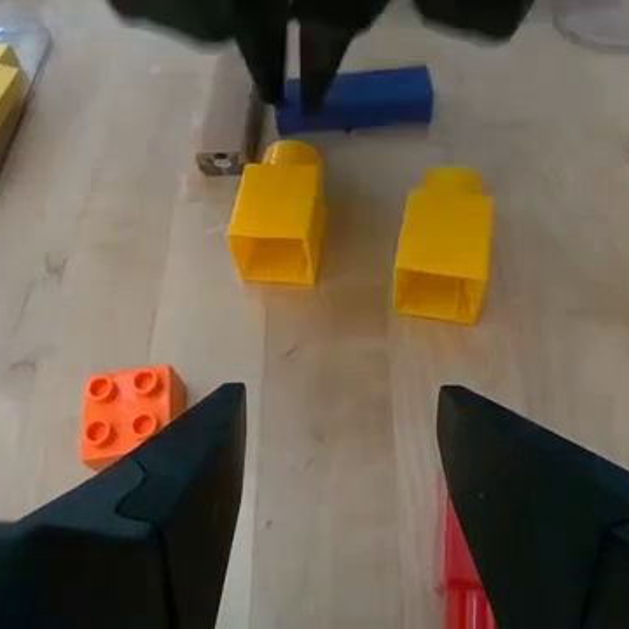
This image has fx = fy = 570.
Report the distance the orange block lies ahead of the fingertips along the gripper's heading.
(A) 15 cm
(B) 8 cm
B
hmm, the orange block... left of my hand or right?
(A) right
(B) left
B
